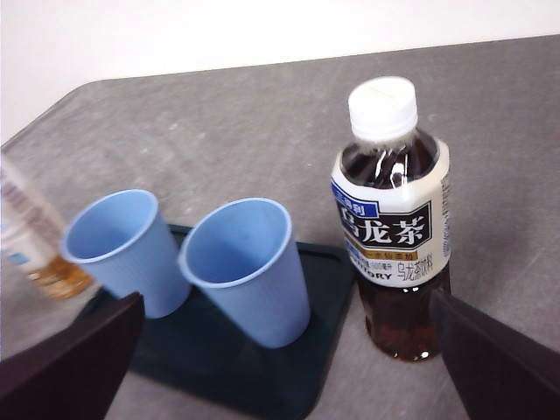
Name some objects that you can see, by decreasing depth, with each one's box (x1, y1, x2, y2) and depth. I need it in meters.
1. clear plastic bottle: [0, 155, 92, 299]; 0.384 m
2. blue plastic cup: [60, 190, 192, 318]; 0.375 m
3. black tray: [130, 243, 354, 419]; 0.346 m
4. blue plastic cup: [178, 198, 311, 348]; 0.338 m
5. clear plastic bottle: [332, 77, 451, 361]; 0.179 m

